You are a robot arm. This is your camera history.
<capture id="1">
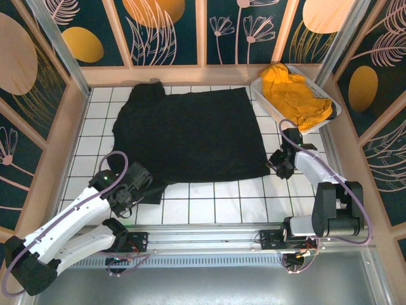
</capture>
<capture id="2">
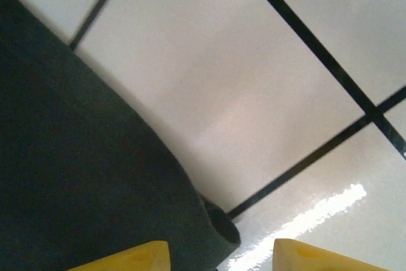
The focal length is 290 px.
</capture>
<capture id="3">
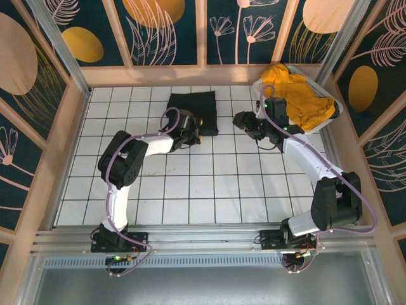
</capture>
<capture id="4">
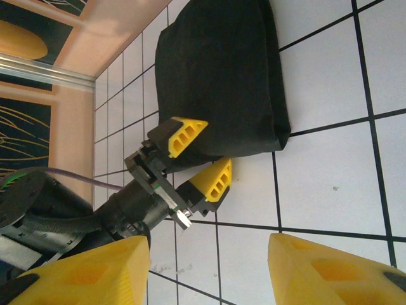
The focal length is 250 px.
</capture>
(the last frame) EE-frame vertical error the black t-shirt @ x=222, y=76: Up 1.0 inches
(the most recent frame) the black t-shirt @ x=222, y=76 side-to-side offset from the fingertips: Right 0.8 inches
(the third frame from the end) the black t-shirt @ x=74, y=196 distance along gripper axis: 1.9 inches
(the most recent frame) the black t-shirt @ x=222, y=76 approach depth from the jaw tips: 9.2 inches
